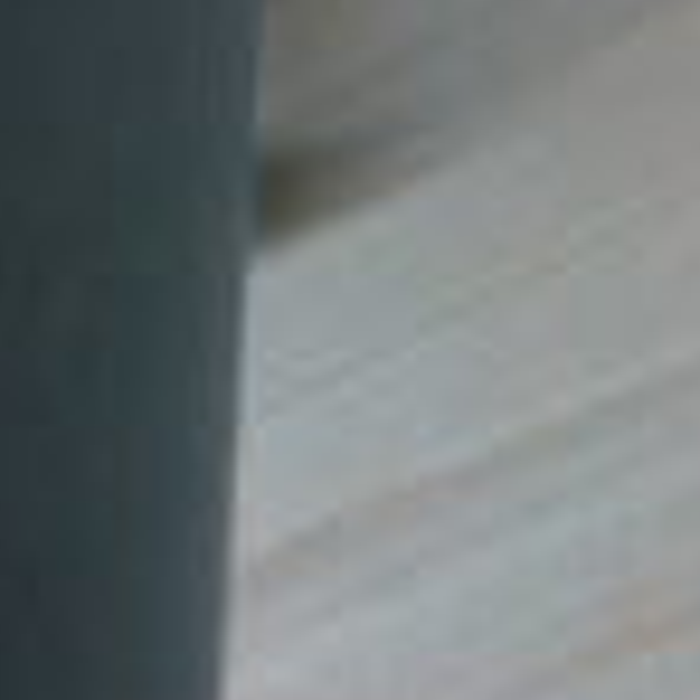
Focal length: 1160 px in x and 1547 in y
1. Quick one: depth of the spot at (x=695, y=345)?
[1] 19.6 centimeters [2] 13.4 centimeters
2
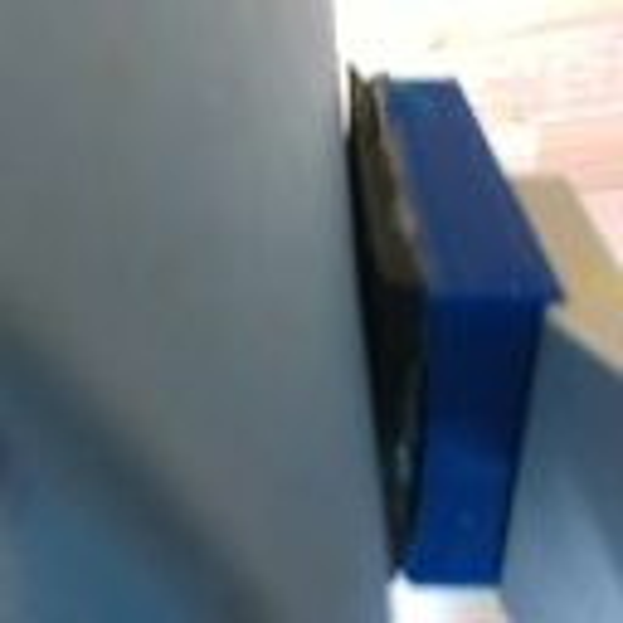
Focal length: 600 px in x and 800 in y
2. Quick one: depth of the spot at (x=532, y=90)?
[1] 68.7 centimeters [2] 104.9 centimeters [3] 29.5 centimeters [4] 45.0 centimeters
3
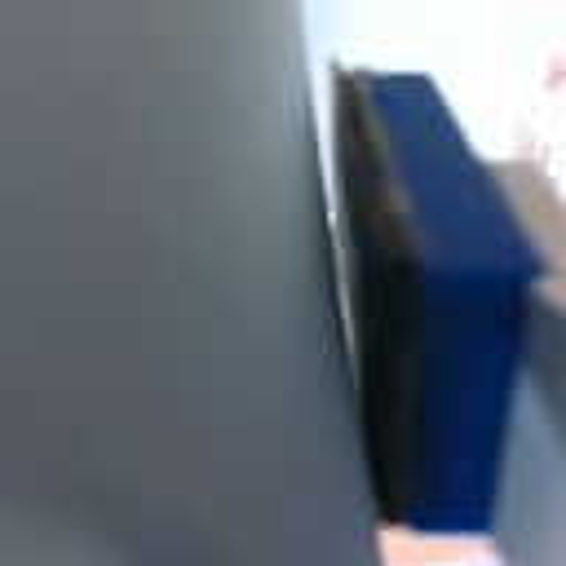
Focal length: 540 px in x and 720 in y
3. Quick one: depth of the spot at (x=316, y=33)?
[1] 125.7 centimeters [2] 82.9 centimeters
2
